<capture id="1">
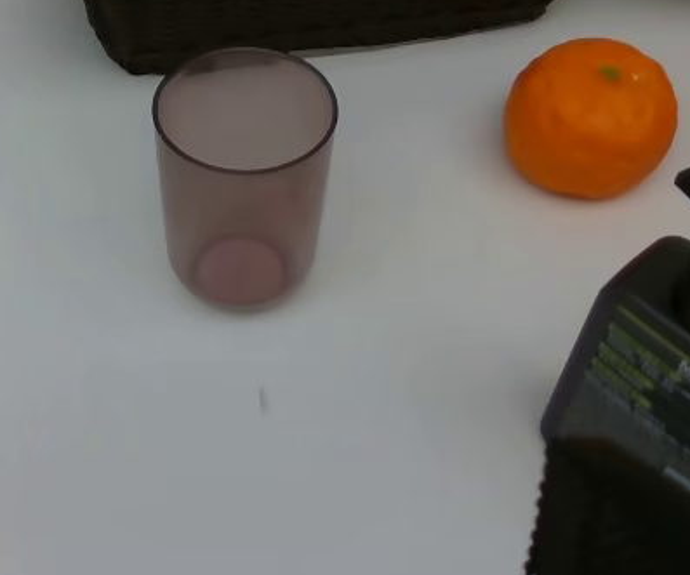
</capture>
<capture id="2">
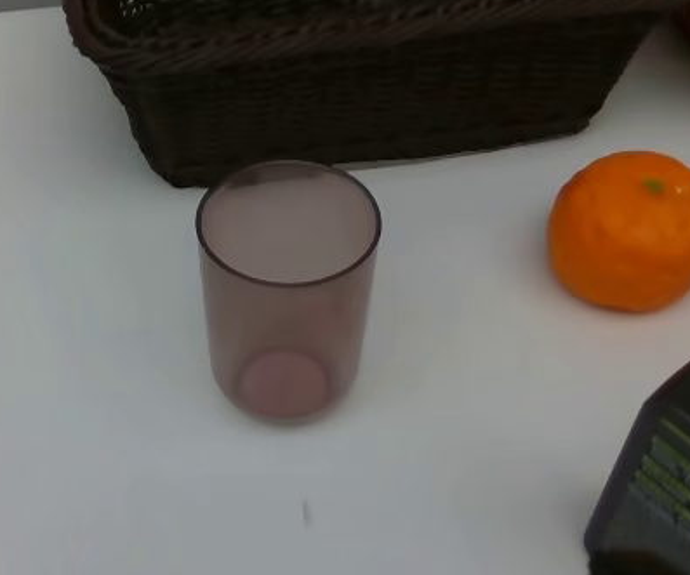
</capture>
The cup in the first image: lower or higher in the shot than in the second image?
higher
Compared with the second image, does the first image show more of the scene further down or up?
down
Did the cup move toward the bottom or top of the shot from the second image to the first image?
top
